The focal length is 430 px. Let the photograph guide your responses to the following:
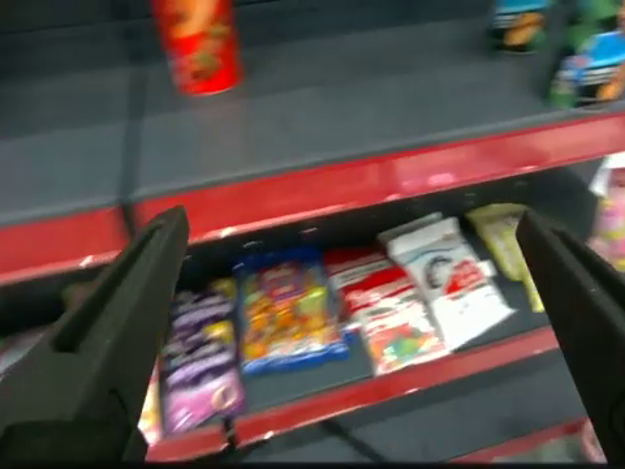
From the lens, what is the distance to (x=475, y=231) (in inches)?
34.10

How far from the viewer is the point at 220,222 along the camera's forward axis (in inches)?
13.70

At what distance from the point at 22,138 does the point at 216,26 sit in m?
0.221

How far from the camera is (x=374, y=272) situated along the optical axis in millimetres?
750

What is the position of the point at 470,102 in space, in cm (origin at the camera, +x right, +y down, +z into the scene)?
(15.7, -13.1, 42.0)

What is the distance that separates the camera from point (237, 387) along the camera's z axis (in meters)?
0.634

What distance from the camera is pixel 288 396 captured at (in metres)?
0.630

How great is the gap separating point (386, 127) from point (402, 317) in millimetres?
388

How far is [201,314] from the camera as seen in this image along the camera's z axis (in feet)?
2.386

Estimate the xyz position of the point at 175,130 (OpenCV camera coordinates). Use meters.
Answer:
(-0.132, -0.099, 0.416)

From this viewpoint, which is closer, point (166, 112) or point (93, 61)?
point (166, 112)

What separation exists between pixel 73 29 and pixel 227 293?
441mm

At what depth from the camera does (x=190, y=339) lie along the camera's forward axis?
0.698 metres

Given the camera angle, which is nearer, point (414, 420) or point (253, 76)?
point (253, 76)

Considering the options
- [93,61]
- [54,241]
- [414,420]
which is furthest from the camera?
[414,420]

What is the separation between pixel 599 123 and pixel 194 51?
39.9 cm

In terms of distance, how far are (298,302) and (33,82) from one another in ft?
1.550

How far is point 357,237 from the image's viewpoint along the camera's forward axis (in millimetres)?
852

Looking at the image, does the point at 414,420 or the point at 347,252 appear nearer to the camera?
the point at 347,252

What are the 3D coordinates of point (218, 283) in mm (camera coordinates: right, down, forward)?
(-169, 89, 767)

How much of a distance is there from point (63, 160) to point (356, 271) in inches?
19.70

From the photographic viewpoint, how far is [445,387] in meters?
1.013

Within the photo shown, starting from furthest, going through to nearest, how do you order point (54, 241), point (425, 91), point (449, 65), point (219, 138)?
point (449, 65), point (425, 91), point (219, 138), point (54, 241)
